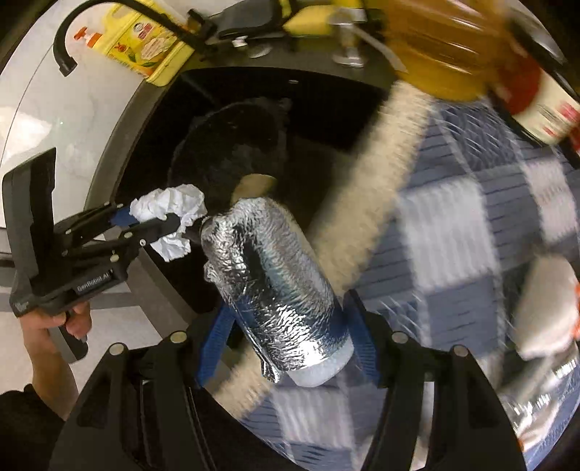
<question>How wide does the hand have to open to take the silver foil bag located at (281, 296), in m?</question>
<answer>0.044 m</answer>
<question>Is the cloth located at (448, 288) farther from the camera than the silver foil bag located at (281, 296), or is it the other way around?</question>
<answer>The cloth</answer>
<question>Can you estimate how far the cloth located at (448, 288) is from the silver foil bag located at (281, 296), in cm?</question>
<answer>13.3 cm</answer>
